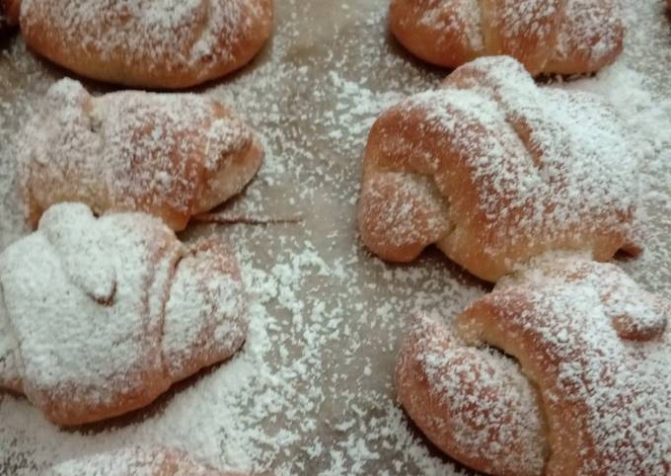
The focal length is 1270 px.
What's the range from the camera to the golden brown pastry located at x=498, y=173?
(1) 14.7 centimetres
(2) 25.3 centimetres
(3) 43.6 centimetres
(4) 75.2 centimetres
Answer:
(3) 43.6 centimetres
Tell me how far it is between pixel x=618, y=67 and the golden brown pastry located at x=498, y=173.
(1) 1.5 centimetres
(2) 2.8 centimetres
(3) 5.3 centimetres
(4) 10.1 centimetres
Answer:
(4) 10.1 centimetres
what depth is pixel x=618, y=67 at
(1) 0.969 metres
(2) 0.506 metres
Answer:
(2) 0.506 metres
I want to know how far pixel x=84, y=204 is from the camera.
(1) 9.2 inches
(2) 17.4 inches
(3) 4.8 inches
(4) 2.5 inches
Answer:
(2) 17.4 inches
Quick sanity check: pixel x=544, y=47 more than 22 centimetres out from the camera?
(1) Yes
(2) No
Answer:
(1) Yes
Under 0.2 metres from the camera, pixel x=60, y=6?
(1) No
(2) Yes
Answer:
(1) No
